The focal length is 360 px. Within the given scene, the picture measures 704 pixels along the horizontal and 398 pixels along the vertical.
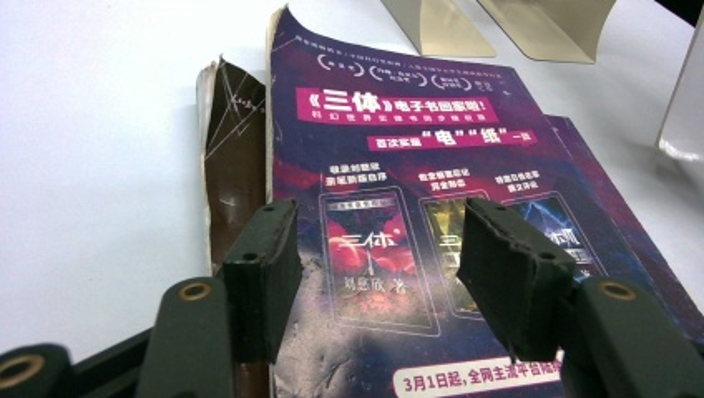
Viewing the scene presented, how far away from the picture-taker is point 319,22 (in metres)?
0.295

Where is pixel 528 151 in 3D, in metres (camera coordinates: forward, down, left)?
(0.218, -0.029, -0.107)

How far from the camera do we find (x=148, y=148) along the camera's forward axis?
0.182 meters

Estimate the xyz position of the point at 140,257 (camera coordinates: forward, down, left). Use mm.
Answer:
(149, 24, 88)

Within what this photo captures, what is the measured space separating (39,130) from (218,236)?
110mm

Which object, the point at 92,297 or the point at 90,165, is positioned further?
the point at 90,165

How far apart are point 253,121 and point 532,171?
0.161m

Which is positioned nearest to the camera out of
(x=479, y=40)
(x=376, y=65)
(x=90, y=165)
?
(x=90, y=165)

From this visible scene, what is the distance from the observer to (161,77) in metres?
0.215

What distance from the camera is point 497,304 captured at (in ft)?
0.278

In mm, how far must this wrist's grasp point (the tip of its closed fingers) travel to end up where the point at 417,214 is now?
60

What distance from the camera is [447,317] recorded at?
0.471ft

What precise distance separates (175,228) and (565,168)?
0.717 ft

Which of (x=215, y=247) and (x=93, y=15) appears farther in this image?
(x=93, y=15)

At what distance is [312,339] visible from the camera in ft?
0.416

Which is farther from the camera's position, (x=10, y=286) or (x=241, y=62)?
(x=241, y=62)

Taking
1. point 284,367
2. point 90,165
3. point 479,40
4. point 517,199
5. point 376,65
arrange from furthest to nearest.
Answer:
point 479,40, point 376,65, point 517,199, point 90,165, point 284,367

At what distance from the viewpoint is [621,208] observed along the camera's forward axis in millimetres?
215

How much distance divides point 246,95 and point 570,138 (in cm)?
21.7

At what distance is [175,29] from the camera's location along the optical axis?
9.70 inches

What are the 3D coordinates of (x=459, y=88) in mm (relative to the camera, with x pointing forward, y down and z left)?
(240, -74, -71)

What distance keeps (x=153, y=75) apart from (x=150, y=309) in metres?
0.146

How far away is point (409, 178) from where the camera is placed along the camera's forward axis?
182mm

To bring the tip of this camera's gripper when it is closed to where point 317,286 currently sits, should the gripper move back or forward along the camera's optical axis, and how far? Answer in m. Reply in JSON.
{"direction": "forward", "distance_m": 0.025}

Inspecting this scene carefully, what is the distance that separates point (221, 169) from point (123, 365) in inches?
4.69

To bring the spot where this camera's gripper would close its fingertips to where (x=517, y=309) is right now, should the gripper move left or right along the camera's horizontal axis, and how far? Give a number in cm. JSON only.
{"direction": "right", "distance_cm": 2.6}

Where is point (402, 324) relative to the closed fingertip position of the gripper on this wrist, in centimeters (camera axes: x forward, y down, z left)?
(2.4, 4.0, -1.0)
